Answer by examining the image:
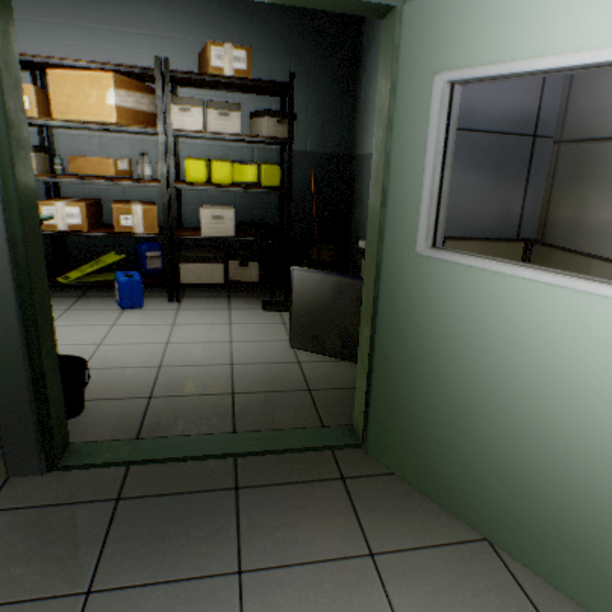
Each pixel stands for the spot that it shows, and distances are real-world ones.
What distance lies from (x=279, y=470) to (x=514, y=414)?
1.19 m

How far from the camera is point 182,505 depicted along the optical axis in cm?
211

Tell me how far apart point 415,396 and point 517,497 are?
59cm

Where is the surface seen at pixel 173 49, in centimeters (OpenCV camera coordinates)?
(-133, -263, 530)

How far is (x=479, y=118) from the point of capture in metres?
2.19

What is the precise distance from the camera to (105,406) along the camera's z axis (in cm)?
297

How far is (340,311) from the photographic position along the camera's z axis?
3443 millimetres

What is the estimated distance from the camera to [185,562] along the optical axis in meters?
1.79

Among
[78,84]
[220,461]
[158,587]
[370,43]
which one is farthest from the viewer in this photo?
[370,43]

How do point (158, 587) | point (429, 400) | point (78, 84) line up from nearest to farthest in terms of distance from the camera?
1. point (158, 587)
2. point (429, 400)
3. point (78, 84)

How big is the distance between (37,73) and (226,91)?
1815 mm

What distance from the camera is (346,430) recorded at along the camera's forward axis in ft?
8.80

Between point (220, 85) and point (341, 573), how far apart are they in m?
4.93

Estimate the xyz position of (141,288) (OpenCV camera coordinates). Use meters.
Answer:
(-1.57, -0.15, 4.89)

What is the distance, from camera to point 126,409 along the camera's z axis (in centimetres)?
294

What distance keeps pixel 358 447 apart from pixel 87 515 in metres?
1.29

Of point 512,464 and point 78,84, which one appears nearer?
point 512,464

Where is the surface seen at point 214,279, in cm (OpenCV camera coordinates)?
(-94, -26, 522)

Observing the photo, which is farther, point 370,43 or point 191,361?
point 370,43

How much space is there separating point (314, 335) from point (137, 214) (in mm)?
2463

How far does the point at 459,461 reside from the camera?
193cm

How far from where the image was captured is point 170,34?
526 centimetres

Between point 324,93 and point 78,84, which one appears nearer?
point 78,84
